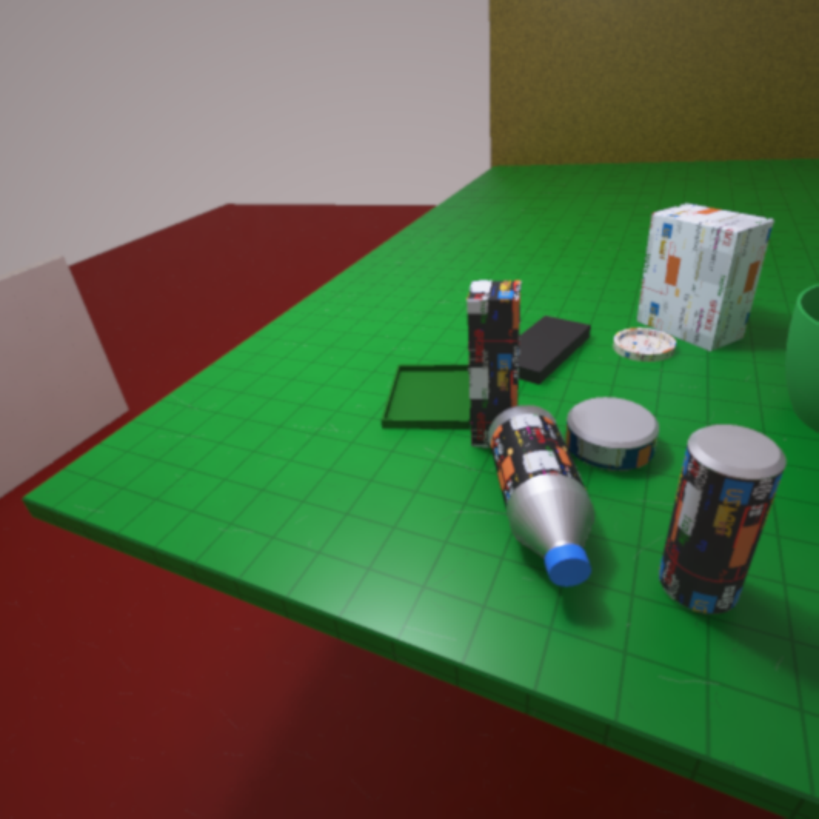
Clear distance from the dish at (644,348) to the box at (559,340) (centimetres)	3.4
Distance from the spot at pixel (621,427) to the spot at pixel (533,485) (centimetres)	15.3
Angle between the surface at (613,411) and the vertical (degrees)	90
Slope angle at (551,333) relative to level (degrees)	0
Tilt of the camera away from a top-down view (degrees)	56
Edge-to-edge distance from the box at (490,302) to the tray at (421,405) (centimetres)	0.6
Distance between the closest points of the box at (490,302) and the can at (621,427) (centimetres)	5.0
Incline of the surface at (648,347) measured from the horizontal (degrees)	7
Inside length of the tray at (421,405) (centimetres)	12.2
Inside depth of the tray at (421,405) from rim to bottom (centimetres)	1.0
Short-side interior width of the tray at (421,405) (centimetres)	9.4
